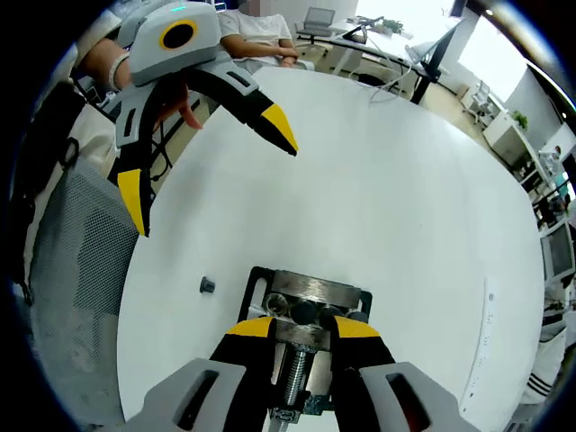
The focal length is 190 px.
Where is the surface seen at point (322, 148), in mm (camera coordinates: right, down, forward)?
(38, -120, 270)

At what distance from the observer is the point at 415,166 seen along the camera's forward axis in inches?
10.86

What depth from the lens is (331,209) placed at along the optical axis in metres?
0.233

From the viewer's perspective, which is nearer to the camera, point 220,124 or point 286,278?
point 286,278

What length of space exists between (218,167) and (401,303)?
30.3 cm

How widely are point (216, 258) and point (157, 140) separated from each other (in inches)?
56.23

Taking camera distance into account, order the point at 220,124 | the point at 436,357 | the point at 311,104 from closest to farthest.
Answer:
the point at 436,357 < the point at 220,124 < the point at 311,104

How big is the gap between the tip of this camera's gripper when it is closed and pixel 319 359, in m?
0.065

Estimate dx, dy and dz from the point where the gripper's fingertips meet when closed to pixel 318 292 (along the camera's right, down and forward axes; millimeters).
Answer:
(14, -7, 30)

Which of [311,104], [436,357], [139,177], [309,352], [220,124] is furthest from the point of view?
[311,104]

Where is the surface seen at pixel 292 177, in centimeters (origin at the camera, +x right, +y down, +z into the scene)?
(-0.6, -6.6, 24.7)

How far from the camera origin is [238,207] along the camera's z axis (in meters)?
0.227

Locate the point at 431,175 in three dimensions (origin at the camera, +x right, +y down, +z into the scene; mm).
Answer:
(242, -94, 274)

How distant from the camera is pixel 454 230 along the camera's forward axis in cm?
23.6

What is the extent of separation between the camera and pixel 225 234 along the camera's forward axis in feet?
0.699

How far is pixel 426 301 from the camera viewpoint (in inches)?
7.69

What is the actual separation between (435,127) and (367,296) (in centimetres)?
46.2

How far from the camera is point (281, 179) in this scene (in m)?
0.244

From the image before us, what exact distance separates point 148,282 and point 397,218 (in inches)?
13.42

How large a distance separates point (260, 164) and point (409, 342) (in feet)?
1.012

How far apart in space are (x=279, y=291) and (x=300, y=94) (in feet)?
1.227

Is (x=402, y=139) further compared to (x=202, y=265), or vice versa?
(x=402, y=139)

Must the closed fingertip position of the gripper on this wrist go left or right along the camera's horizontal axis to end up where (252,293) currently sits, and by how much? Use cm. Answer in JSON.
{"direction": "left", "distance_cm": 5.1}

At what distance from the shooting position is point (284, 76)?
1.195 ft

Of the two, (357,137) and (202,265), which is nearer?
(202,265)

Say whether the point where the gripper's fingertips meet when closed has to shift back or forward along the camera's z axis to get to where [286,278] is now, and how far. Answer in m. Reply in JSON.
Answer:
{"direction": "forward", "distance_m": 0.033}

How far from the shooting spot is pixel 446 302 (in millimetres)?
194
